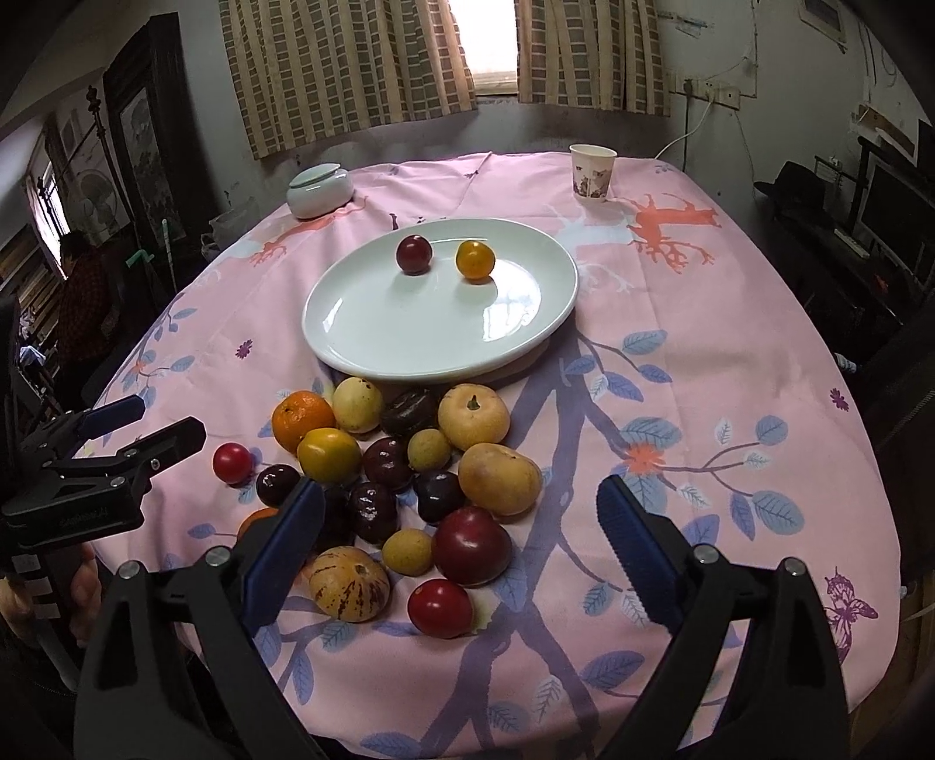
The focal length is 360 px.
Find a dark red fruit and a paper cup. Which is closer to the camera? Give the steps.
Dark red fruit: at (414, 254), depth ≈ 35.9 cm
Paper cup: at (592, 162), depth ≈ 42.3 cm
Depths: 35.9 < 42.3
Closer: dark red fruit
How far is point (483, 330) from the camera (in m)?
0.30
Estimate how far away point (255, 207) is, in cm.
104.9
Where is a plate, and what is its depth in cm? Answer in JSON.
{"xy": [371, 320], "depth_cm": 33.2}
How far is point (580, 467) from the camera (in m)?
0.21
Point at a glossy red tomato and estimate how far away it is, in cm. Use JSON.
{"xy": [439, 608], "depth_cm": 14.3}
